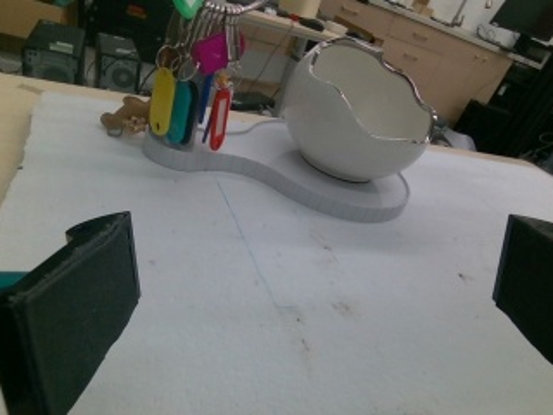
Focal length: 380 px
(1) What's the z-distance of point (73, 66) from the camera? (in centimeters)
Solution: Around 127.4 centimeters
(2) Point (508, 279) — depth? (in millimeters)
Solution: Around 88 millimeters
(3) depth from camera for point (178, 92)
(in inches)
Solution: Around 10.3 inches
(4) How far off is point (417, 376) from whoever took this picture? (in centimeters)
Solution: Around 19.7 centimeters
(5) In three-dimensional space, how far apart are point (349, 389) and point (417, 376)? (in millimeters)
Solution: Around 45 millimeters
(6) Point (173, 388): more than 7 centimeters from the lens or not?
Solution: Yes
